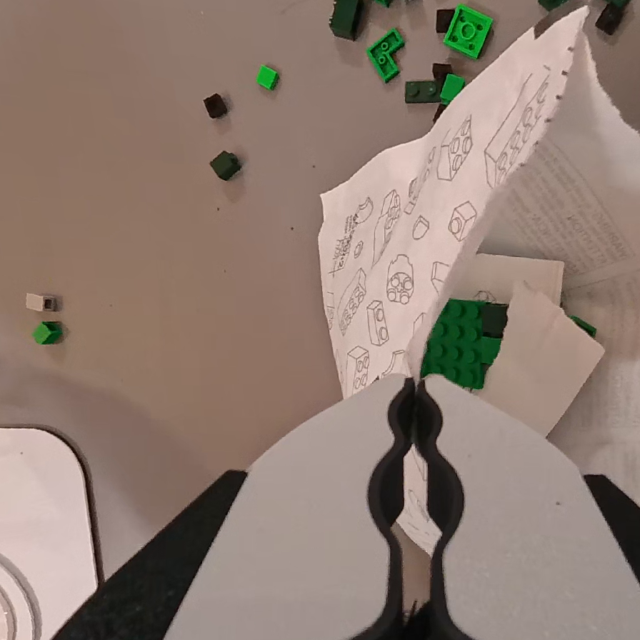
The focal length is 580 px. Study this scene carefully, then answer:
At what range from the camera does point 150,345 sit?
1.063 ft

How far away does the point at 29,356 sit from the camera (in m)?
0.35

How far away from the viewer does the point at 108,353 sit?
0.33 m

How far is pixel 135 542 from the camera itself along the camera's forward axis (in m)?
0.33

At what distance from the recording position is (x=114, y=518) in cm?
33.3

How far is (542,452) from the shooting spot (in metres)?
0.09

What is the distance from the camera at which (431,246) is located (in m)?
0.15
